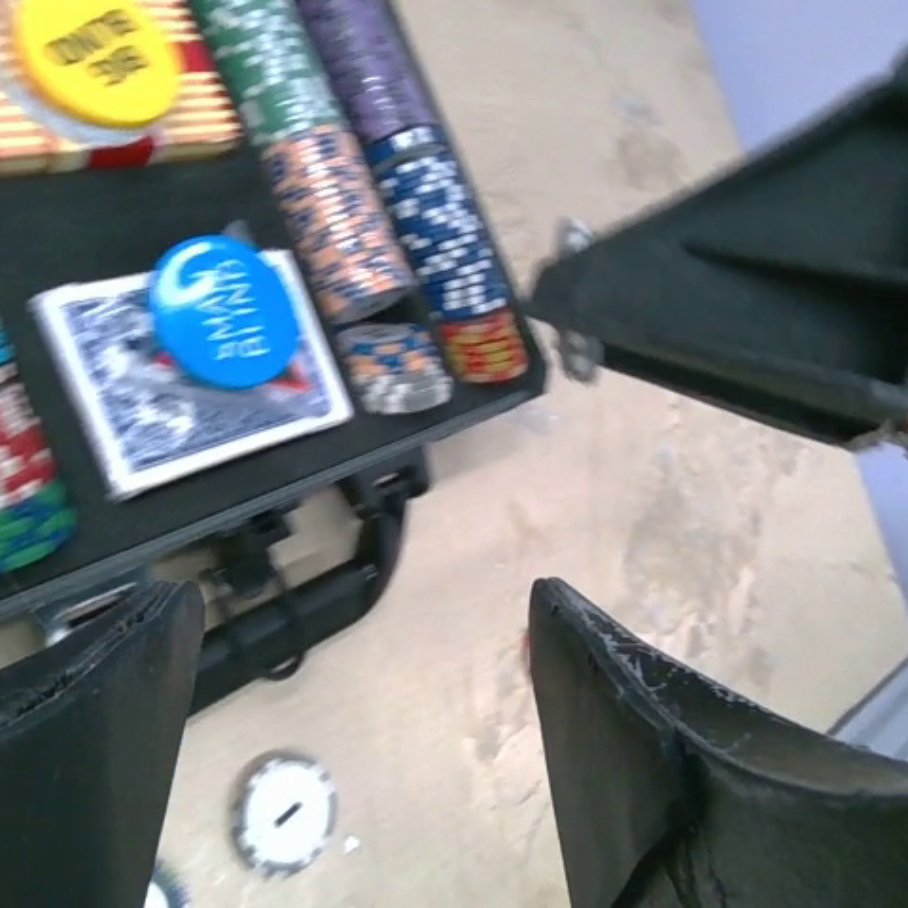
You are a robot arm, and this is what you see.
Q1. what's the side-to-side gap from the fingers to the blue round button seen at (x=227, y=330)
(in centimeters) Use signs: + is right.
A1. -4.7

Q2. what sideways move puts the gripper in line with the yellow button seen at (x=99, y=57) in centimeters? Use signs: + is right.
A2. -8.6

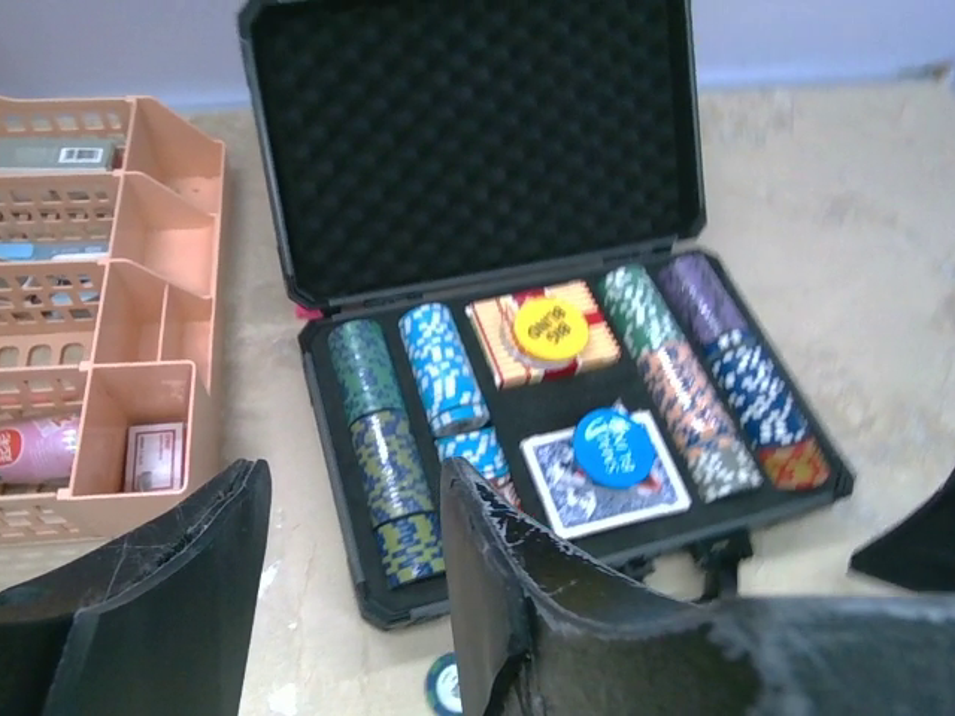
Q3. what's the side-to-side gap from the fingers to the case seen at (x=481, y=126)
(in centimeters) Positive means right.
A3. 7.8

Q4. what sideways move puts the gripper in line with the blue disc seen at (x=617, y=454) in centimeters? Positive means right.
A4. 14.7

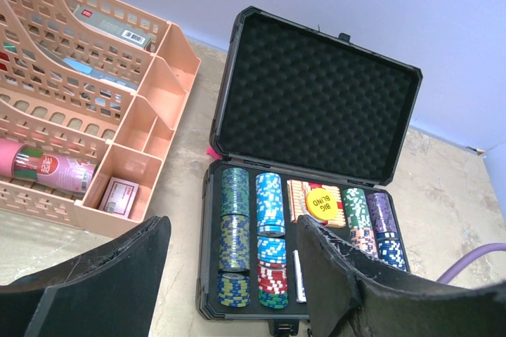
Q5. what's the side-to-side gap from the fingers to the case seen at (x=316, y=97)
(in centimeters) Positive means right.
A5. 11.8

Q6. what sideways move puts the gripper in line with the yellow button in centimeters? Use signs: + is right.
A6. 11.6

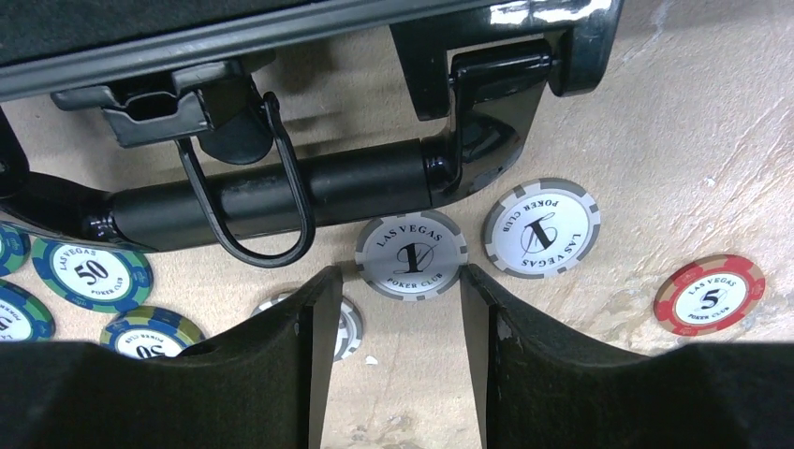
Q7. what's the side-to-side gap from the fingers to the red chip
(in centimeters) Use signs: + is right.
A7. 12.0

